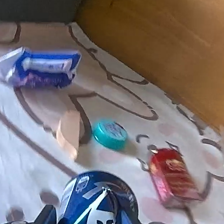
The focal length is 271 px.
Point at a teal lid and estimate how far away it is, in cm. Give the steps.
Location: (110, 133)
Opposite edges: (92, 127), (126, 142)
Size in pixels = sqrt((126 - 92)**2 + (142 - 127)**2) = 37 px
Real size ~ 5.1 cm
Distance = focal length * real size / size in pixels = 271 * 5.1 / 37 = 37.4 cm
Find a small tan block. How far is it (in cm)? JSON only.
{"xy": [69, 134], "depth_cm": 32.7}
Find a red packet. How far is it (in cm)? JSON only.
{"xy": [174, 181], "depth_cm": 32.9}
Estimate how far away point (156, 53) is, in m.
0.571
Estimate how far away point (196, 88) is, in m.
0.540
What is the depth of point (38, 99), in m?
0.379
